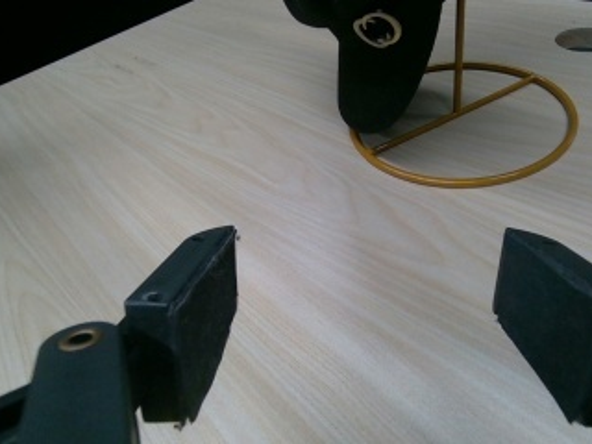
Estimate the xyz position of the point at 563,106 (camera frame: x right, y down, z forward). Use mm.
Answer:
(192, -83, 273)

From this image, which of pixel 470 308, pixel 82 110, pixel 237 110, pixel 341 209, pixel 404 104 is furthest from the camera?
pixel 82 110

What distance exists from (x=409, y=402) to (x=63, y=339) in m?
0.14

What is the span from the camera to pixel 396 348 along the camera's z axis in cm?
18.1

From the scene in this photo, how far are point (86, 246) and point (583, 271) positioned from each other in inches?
11.18

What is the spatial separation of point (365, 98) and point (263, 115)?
0.14m

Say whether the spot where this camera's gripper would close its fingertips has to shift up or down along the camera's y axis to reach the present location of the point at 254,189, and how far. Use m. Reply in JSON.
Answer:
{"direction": "up", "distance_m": 0.029}

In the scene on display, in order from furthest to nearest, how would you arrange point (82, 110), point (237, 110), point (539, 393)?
point (82, 110)
point (237, 110)
point (539, 393)

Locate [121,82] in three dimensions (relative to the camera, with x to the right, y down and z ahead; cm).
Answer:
(-19.7, -15.9, 47.1)

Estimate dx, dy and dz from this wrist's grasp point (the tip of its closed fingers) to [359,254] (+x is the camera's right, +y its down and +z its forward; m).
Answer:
(0.019, 0.012, 0.112)

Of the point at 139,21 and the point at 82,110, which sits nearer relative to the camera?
the point at 82,110

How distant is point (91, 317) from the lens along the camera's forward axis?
235 mm

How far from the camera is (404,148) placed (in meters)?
0.28

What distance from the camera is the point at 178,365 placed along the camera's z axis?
0.07 metres

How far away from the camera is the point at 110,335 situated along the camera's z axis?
0.07 metres

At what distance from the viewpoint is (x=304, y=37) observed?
1.486 ft

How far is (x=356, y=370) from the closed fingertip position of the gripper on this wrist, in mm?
91

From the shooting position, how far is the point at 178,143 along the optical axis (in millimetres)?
349

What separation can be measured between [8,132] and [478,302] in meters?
0.48

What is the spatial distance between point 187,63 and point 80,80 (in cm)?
14.1

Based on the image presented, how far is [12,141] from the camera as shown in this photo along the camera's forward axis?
1.370 ft

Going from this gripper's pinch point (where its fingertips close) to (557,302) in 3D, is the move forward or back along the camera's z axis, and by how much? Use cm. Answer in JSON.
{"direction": "back", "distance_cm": 3.7}

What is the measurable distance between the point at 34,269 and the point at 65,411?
0.27 m

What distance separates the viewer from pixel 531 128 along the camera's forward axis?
0.27 metres

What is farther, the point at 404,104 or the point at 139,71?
the point at 139,71

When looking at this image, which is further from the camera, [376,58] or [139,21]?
[139,21]

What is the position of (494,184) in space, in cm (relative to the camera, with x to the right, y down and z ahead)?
(12.2, -2.3, 23.8)
